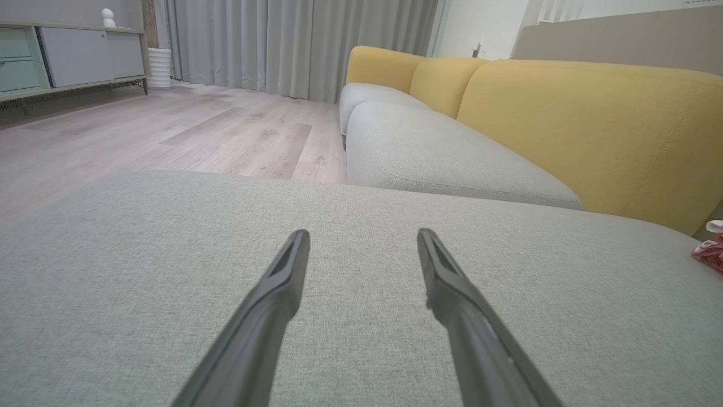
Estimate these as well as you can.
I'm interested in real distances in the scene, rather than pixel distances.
How distant is point column 332, row 366 from point column 114, row 265? Reply in plain English.
Answer:
Straight-line distance, point column 114, row 265 to point column 332, row 366: 190 mm.
Check which of point column 343, row 305 and point column 332, row 110 is farther from the camera. Answer in a sentence.
Answer:
Depth comparison of point column 343, row 305 and point column 332, row 110: the farther is point column 332, row 110.
From where the camera sits, does point column 182, row 118 lie nearer than point column 624, row 39?
Answer:
No
Point column 332, row 366 and point column 266, row 202: which is further from the camera? Answer in a sentence.
Answer:
Looking at point column 332, row 366 and point column 266, row 202, the one further back is point column 266, row 202.
Estimate the camera's range to point column 114, row 265. Answer in a sentence.
Answer:
In camera coordinates, point column 114, row 265 has a depth of 211 mm.
If I drew a straight line from point column 332, row 110 to point column 624, row 39, how long would it be? Answer in a sentence.
Answer:
Point column 332, row 110 and point column 624, row 39 sit about 2451 mm from each other.
